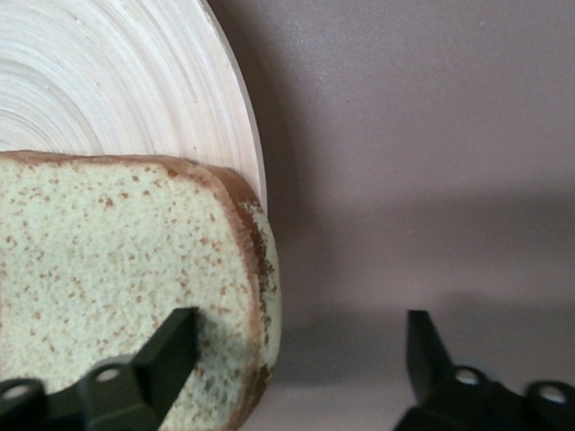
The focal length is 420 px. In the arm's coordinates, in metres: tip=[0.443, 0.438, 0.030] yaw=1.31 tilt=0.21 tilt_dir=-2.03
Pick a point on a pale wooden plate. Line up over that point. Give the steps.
Pale wooden plate: pixel (91, 38)
Going straight down, the gripper lands at: (321, 295)
Error right in the image ~ -0.095 m
Error up in the image ~ 0.116 m
Image right, in the arm's axes = (cos(yaw), sin(yaw)) = (cos(1.31), sin(1.31)) = (0.258, 0.966)
Image up, in the arm's axes = (-sin(yaw), cos(yaw)) = (-0.966, 0.258)
Move = error right * image right + error up * image up = -0.095 * (0.258, 0.966) + 0.116 * (-0.966, 0.258) = (-0.137, -0.062) m
Goal = tip + move = (0.443, 0.438) + (-0.137, -0.062) = (0.306, 0.376) m
Length of the move = sqrt((-0.137)**2 + (-0.062)**2) = 0.150 m
Already lined up (within 0.02 m)? 0.150 >= 0.02, so no
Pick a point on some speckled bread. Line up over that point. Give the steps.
Speckled bread: pixel (111, 256)
Going straight down, the gripper lands at: (321, 295)
Error right in the image ~ -0.074 m
Error up in the image ~ 0.027 m
Image right, in the arm's axes = (cos(yaw), sin(yaw)) = (cos(1.31), sin(1.31)) = (0.258, 0.966)
Image up, in the arm's axes = (-sin(yaw), cos(yaw)) = (-0.966, 0.258)
Move = error right * image right + error up * image up = -0.074 * (0.258, 0.966) + 0.027 * (-0.966, 0.258) = (-0.045, -0.065) m
Goal = tip + move = (0.443, 0.438) + (-0.045, -0.065) = (0.398, 0.373) m
Length of the move = sqrt((-0.045)**2 + (-0.065)**2) = 0.079 m
Already lined up (within 0.02 m)? 0.079 >= 0.02, so no
